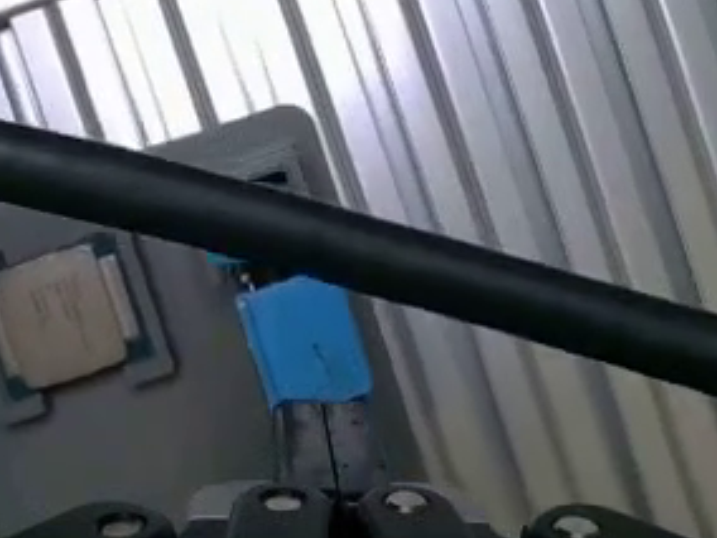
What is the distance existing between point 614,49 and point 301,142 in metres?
0.116

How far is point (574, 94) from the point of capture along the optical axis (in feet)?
1.165

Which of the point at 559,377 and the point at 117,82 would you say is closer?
the point at 117,82

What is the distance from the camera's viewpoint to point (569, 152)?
357 mm

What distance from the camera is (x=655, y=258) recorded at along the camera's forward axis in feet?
1.197

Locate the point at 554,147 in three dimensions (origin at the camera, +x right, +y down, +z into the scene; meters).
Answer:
(0.068, -0.043, 0.356)

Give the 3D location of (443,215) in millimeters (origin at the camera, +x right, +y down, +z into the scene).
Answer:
(29, -19, 355)

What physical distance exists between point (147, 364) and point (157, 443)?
31 millimetres

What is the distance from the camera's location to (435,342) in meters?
0.362

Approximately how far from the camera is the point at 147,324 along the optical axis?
334mm

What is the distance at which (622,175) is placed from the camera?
36.0cm

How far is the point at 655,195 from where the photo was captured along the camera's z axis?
1.189 ft

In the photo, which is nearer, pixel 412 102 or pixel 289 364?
pixel 289 364

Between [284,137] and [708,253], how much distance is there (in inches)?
6.12

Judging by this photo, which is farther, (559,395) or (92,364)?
(559,395)

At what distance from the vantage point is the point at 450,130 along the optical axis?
13.91 inches

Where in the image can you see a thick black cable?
[198,198]

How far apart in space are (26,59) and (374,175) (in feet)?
0.427
